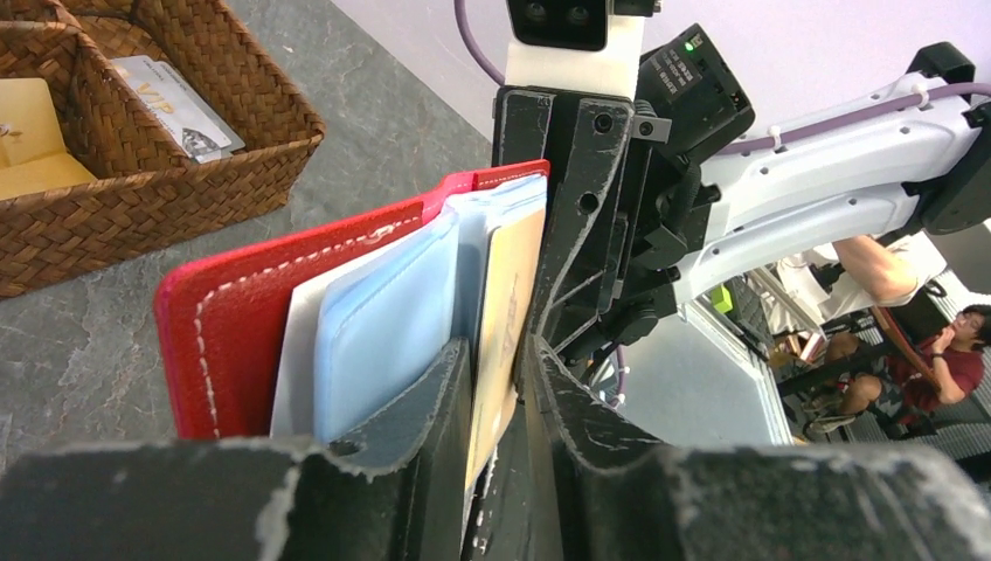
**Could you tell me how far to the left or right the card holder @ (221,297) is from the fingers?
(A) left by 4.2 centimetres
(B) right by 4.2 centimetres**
(A) left by 4.2 centimetres

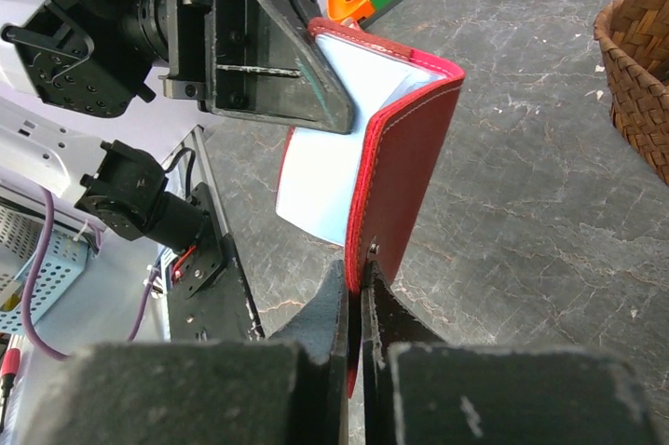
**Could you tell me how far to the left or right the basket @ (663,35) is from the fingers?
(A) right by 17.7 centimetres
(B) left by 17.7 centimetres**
(A) right by 17.7 centimetres

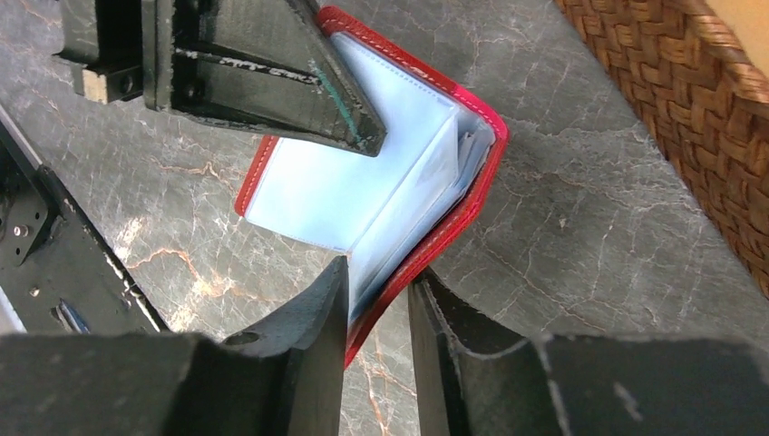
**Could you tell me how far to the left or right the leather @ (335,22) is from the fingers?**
Left by 1.6 centimetres

